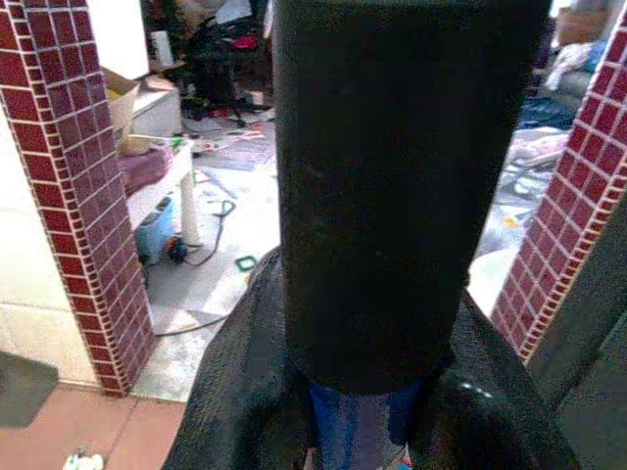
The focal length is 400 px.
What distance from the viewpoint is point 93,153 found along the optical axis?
0.682 meters

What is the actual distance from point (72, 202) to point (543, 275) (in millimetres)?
844

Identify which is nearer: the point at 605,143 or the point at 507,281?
the point at 605,143

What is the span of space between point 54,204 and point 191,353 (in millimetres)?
532

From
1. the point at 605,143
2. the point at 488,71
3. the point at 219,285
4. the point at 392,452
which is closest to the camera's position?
the point at 488,71

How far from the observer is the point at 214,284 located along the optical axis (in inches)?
48.87

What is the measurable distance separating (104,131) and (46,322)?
0.425 meters

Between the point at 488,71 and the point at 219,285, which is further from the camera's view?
the point at 219,285

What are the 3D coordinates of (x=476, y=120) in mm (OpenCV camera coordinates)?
(22, -15, 53)

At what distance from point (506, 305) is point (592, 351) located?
17.5 centimetres

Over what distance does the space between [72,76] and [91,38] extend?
8.6 centimetres

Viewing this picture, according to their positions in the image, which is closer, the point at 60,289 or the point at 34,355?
the point at 60,289

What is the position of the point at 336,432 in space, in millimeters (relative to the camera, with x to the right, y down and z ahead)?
(4, 33, 64)

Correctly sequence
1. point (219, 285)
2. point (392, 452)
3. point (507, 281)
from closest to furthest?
point (392, 452) < point (507, 281) < point (219, 285)

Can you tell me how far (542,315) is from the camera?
0.739m

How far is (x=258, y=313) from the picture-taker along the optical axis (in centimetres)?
6.4

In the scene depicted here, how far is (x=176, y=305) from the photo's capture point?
115.6 cm

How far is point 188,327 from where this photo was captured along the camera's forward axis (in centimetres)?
108.6

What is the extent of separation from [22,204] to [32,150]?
4.60 inches

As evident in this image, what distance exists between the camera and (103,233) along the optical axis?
74.4cm

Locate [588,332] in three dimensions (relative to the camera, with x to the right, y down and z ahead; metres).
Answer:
(0.502, 0.190, 0.723)

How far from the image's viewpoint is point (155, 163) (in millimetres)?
955

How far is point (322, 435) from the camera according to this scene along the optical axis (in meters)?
0.065
